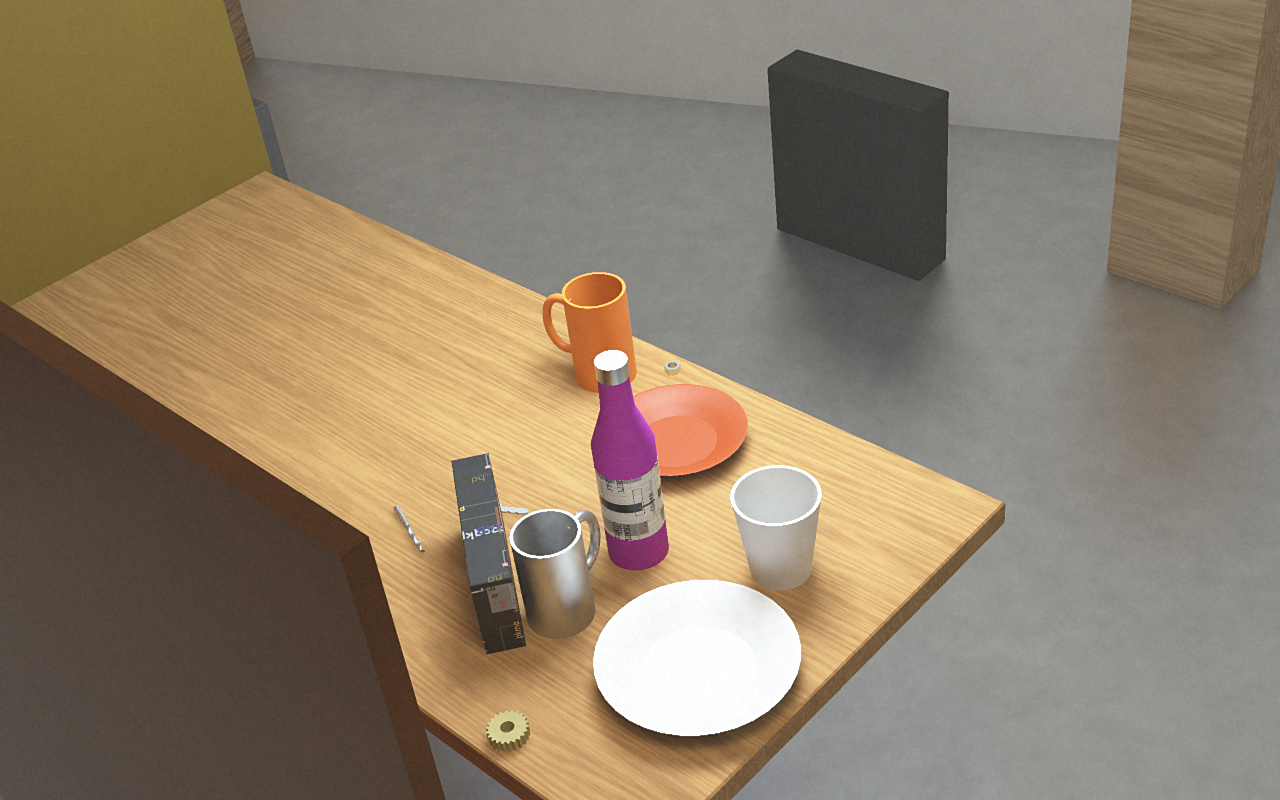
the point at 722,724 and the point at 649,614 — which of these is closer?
the point at 722,724

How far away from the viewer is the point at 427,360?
179.8 cm

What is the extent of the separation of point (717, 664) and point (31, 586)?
625 mm

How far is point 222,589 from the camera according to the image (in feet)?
3.277

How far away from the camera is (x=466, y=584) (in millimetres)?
1492

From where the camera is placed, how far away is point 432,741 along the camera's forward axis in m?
2.528

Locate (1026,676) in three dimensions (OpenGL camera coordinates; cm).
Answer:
(63.0, -45.1, -250.2)

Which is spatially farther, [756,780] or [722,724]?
[756,780]

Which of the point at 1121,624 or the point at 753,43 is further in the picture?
the point at 753,43

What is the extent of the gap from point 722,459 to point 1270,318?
2.041 m

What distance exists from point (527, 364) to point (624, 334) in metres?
0.147

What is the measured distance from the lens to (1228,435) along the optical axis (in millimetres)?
2912

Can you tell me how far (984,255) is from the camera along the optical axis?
11.422 ft

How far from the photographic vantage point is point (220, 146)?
2146mm

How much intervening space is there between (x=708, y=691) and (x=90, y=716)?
0.629 m

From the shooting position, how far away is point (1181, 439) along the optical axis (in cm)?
291.7

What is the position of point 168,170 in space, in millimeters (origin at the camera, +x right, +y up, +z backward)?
(-645, 314, -2098)
